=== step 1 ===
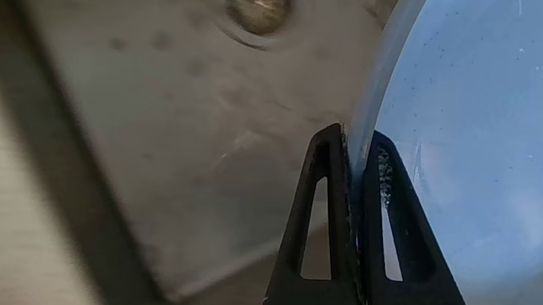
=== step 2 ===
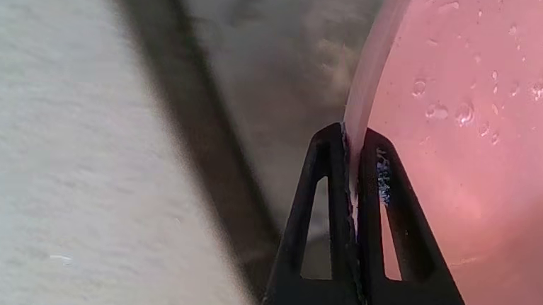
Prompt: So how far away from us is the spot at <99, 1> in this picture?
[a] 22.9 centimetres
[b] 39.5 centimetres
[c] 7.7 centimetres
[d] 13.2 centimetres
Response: a

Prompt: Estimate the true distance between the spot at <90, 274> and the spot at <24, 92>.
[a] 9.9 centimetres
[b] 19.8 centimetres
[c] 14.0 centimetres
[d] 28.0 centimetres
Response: a

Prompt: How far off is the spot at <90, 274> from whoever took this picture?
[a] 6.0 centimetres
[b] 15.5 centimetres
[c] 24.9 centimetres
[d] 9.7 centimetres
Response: c

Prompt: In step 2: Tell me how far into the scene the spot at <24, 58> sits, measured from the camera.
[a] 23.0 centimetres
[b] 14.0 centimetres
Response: a

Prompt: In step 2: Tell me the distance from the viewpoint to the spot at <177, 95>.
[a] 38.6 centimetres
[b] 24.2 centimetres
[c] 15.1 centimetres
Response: b

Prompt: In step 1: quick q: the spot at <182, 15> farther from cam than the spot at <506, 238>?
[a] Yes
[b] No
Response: a

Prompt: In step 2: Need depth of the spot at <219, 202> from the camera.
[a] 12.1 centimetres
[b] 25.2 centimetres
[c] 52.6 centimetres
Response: b

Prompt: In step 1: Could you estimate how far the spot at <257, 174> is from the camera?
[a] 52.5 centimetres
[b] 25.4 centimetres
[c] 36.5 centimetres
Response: a

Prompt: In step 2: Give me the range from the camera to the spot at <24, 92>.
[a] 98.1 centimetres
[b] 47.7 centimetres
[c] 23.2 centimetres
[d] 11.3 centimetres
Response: c

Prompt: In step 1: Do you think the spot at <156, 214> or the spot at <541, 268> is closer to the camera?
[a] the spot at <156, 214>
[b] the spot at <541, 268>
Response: b

